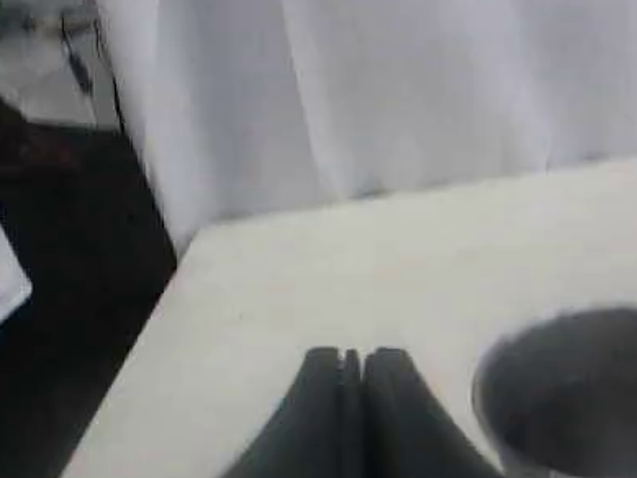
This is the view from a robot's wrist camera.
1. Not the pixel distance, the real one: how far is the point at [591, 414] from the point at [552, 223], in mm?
307
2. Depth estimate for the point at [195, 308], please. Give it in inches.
24.1
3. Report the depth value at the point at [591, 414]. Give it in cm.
30.1
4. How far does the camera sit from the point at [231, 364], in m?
0.535
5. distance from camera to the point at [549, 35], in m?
0.619
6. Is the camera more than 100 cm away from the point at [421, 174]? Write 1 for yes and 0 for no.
0
